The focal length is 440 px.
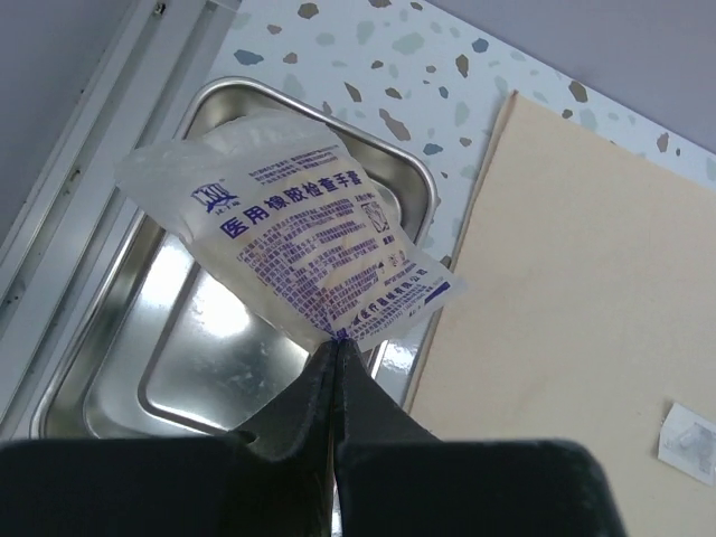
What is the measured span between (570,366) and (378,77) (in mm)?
263

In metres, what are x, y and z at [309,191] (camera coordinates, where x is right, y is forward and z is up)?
(-0.018, 0.140, 0.026)

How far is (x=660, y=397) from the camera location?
1.145 feet

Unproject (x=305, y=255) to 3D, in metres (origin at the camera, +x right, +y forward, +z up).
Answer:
(-0.018, 0.134, 0.005)

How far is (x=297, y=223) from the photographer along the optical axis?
0.447 feet

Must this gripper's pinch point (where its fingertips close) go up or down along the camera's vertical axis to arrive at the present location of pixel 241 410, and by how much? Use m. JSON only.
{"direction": "down", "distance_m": 0.063}

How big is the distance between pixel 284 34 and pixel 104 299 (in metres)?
0.219

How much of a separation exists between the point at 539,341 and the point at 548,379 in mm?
29

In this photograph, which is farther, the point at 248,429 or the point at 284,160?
the point at 284,160

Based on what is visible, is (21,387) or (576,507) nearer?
(576,507)

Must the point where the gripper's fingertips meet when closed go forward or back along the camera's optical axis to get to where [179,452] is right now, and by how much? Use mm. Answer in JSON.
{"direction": "back", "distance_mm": 115}

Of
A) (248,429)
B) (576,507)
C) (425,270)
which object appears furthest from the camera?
(425,270)

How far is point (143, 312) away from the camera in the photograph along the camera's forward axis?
0.268 metres

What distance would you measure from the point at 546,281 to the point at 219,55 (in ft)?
0.950

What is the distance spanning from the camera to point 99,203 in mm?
278

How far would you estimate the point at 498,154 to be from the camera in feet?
1.112

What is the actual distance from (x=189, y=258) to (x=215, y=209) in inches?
6.23

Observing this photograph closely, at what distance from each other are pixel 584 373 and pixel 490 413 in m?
0.086

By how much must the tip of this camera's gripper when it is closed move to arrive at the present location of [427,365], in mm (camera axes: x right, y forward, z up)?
(52, 157, -41)

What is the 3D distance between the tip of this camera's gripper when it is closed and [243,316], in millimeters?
152

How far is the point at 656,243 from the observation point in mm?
367

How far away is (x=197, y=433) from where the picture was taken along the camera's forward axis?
268 mm

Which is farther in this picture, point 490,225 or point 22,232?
point 490,225

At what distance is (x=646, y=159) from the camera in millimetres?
375

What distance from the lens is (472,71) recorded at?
0.348m

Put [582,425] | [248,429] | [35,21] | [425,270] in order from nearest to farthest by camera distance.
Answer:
1. [248,429]
2. [425,270]
3. [35,21]
4. [582,425]

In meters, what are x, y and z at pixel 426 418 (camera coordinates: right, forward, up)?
(0.042, 0.300, -0.101)
